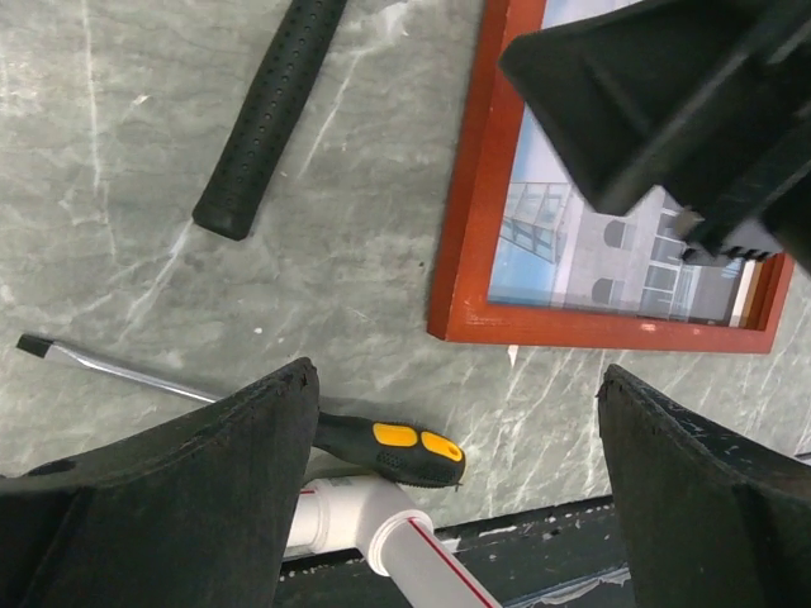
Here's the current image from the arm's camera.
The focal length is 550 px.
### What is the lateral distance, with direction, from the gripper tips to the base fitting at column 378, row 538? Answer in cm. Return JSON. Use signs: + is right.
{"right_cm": -4.0}

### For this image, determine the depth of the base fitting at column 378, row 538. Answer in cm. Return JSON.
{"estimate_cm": 24.2}

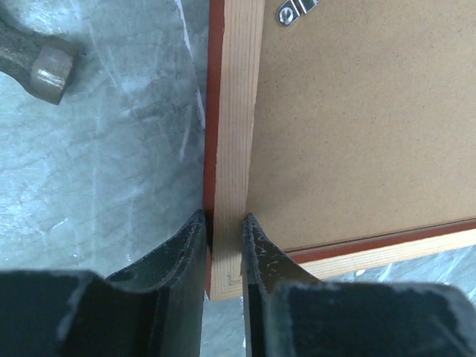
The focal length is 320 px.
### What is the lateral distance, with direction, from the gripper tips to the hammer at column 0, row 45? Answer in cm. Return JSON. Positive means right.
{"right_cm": -6.2}

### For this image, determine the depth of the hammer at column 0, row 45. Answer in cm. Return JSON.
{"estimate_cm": 8.9}

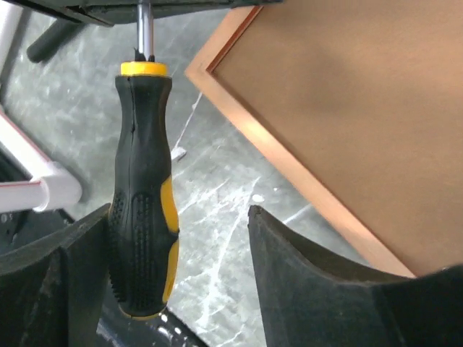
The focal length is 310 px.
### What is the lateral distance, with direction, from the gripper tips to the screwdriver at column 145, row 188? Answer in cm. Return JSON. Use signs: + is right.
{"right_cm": -1.2}

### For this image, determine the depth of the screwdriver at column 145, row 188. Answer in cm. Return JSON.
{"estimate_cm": 11.5}

